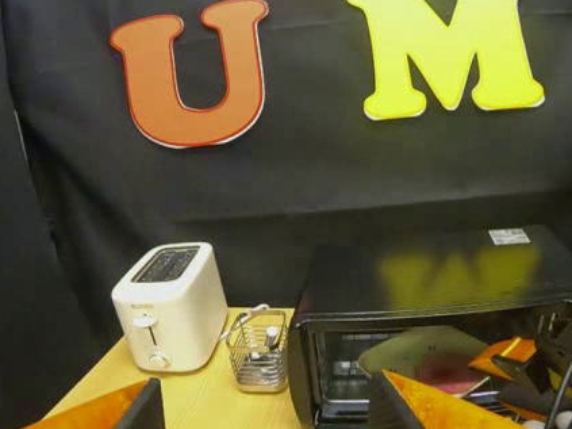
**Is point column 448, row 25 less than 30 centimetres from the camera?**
no

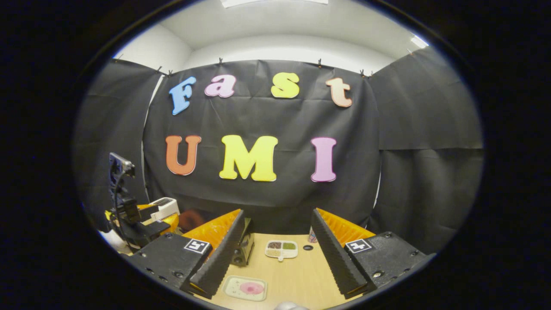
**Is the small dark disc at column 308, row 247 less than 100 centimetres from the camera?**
yes

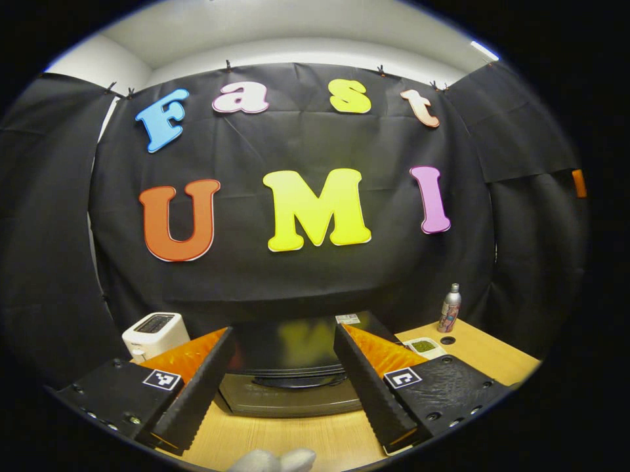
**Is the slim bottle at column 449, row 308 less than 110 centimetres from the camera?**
yes

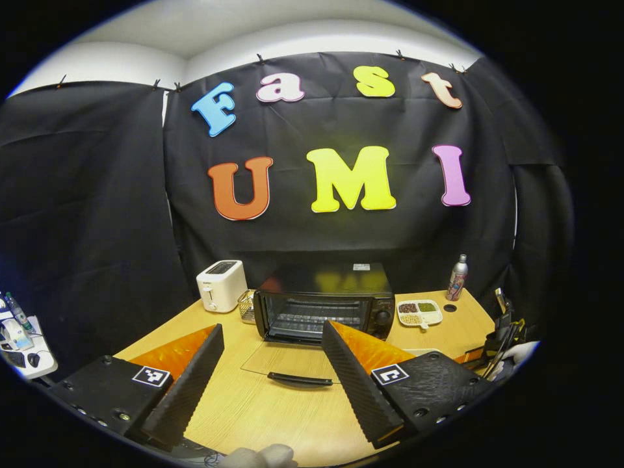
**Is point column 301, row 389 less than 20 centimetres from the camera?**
no

